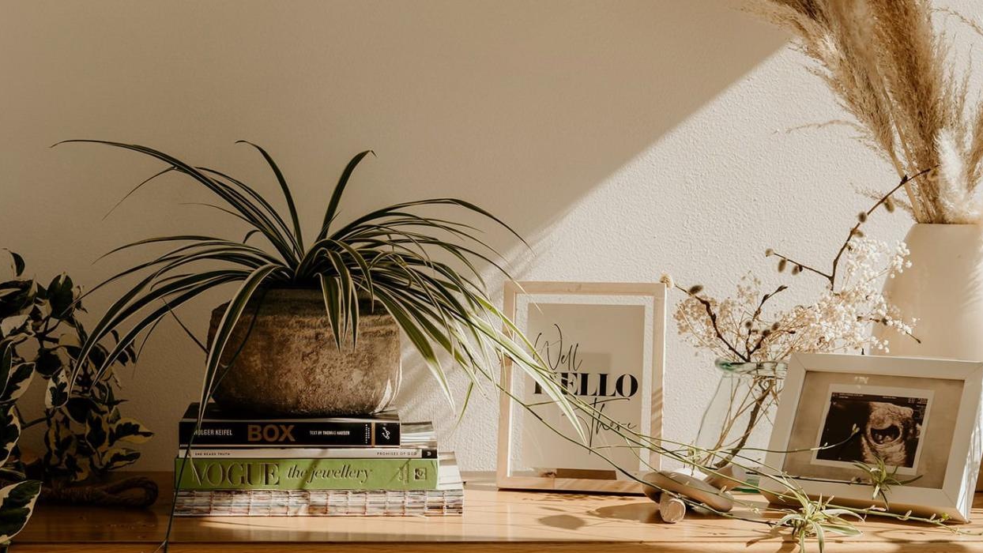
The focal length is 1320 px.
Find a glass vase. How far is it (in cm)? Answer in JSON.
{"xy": [740, 419], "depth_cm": 157.6}
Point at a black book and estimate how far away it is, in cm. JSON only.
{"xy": [289, 430], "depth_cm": 144.1}
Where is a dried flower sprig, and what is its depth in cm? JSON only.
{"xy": [813, 318], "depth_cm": 152.3}
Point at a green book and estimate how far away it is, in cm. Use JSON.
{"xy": [305, 472], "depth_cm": 144.5}
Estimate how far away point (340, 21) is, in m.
1.684
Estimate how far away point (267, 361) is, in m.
1.438
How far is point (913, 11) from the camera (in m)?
1.533
